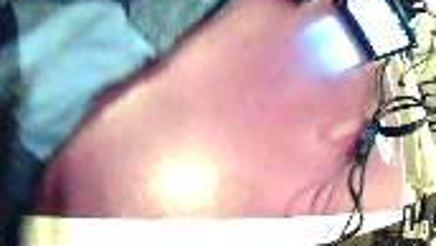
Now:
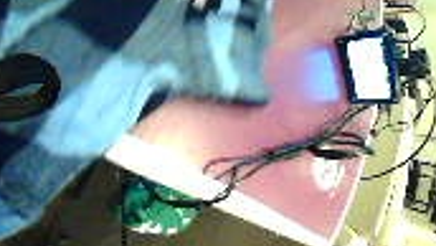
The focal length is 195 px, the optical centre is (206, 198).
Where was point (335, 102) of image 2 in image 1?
[360, 67]
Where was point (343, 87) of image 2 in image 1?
[361, 49]
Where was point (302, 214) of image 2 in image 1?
[384, 198]
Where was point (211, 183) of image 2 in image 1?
[322, 221]
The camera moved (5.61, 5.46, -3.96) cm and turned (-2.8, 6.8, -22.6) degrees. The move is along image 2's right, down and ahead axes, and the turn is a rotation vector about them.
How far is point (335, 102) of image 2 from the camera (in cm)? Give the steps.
In image 1: (360, 67)
Lens distortion: too large to triangulate
Estimated depth ≈ 26.6 cm
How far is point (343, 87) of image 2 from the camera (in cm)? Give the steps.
In image 1: (361, 49)
Lens distortion: too large to triangulate
Estimated depth ≈ 27.2 cm
